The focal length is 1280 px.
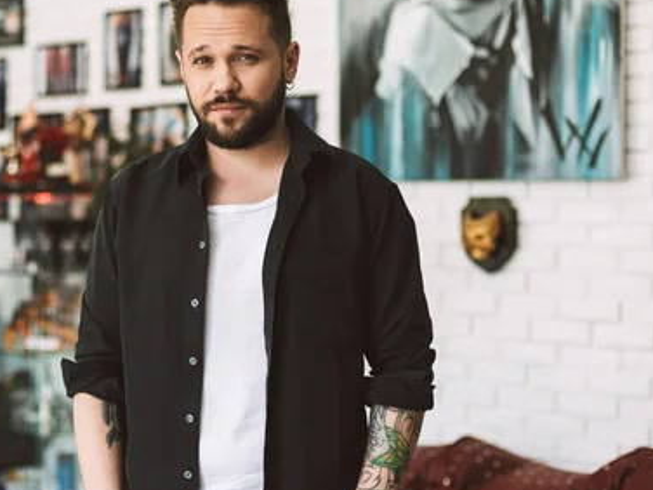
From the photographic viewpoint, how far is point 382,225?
6.79 feet

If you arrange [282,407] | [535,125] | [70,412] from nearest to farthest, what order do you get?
[282,407]
[535,125]
[70,412]

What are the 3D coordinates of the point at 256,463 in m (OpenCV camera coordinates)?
(-0.11, 0.34, 1.98)

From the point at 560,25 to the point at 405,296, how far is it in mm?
2094

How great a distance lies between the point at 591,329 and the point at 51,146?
2432 mm

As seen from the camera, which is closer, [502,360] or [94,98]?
[502,360]

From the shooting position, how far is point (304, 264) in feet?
6.59

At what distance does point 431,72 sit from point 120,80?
5.29 feet

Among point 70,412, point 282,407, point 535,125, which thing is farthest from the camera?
point 70,412

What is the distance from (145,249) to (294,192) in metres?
0.26

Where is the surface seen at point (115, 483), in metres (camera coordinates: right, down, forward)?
(-0.35, 0.39, 2.09)

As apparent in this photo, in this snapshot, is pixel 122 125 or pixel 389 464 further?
pixel 122 125

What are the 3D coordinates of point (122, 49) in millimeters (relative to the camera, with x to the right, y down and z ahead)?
(-845, -810, 5286)

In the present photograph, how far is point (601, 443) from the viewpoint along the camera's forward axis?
388 cm

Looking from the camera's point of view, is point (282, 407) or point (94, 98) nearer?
point (282, 407)

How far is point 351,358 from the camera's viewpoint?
2035 millimetres

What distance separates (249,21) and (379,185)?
0.34m

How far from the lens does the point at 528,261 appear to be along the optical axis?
403cm

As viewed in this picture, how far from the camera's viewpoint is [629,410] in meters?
3.82

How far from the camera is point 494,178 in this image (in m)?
4.10

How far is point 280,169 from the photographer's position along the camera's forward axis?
6.89 ft

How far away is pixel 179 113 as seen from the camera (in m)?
5.08

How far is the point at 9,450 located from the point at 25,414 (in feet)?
0.57
